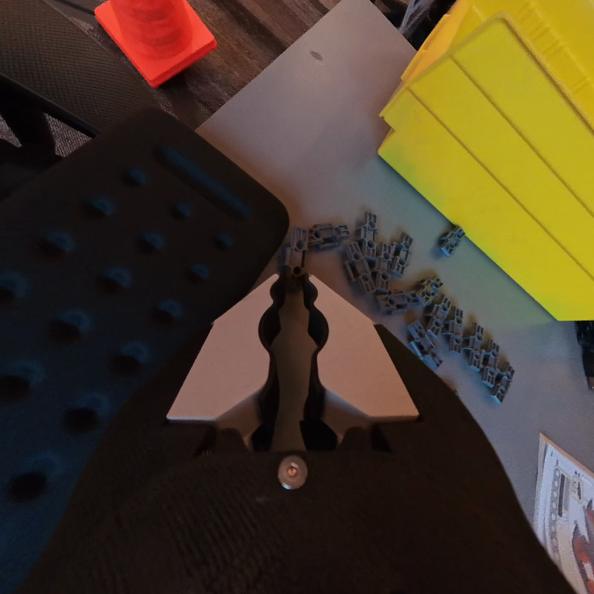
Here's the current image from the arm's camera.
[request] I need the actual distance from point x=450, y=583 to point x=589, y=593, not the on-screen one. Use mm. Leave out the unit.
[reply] 295
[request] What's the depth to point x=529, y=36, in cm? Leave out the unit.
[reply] 24.8
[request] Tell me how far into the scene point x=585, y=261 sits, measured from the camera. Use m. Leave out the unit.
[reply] 0.200
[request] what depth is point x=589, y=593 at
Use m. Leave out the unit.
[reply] 0.183
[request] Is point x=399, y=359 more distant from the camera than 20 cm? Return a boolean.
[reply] False
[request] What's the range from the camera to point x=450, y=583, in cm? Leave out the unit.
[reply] 3.8
